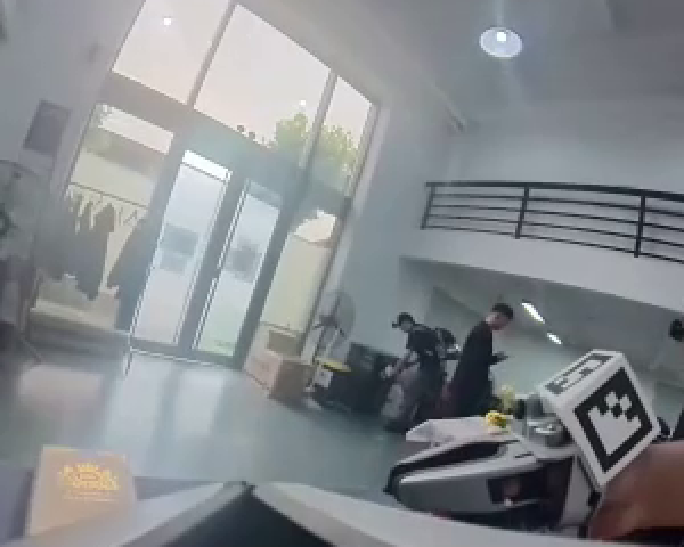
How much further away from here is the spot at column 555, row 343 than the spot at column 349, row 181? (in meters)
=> 1.5 meters
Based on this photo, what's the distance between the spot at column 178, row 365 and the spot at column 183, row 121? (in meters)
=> 4.9 meters
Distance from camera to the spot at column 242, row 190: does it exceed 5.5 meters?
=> Yes
